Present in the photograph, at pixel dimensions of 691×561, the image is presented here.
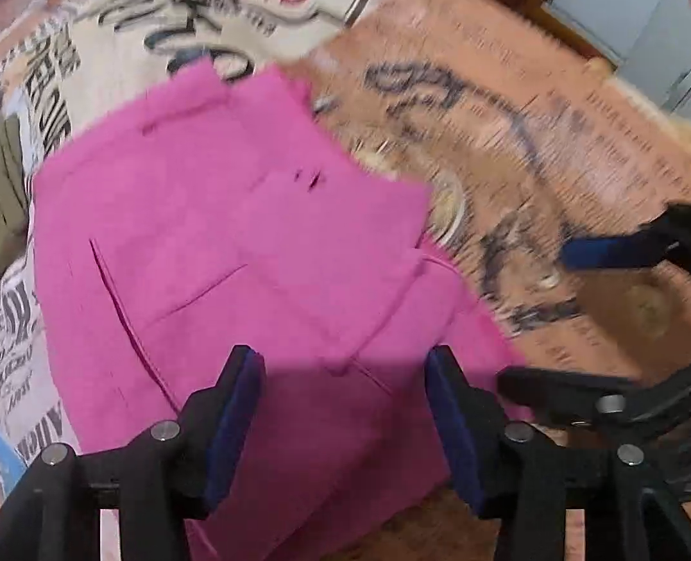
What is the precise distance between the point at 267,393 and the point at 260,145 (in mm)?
123

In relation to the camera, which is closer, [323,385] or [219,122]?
[323,385]

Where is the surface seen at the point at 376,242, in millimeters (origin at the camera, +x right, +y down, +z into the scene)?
(13, -16, 159)

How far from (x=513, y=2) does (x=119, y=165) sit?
155.8 centimetres

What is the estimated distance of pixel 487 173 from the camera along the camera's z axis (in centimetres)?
22.2

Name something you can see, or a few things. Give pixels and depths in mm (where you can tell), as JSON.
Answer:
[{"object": "white fridge", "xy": [681, 36]}, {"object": "cloth printed like old newspapers", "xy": [501, 113], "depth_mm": 252}]

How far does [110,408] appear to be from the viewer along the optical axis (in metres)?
0.12

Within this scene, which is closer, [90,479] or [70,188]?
[90,479]

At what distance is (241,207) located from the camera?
0.533 feet

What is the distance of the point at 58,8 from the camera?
1.076 feet

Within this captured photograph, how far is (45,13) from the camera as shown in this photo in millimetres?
326

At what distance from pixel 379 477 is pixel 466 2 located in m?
0.35

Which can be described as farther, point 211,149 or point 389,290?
point 211,149

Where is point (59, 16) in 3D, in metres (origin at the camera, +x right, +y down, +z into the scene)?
(-0.383, -0.344, 0.328)

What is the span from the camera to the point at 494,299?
0.16 m

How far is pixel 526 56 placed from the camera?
254 mm

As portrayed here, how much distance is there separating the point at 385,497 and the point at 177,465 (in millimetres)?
75

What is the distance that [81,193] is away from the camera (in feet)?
0.53
